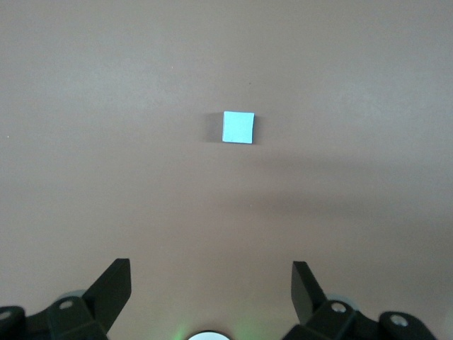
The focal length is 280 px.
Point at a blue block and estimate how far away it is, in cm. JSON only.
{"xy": [238, 123], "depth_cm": 54.7}
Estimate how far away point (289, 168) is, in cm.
62.5
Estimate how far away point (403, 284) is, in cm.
68.9
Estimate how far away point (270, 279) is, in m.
0.672
